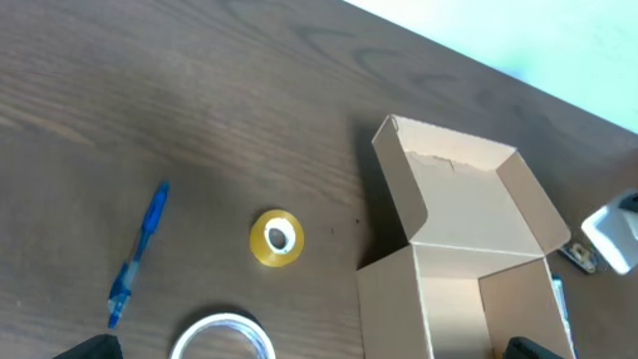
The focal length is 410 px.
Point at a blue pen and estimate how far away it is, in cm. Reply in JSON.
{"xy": [119, 293], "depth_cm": 34.2}
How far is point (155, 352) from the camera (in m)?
0.345
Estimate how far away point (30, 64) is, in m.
0.387
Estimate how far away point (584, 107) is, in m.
0.840
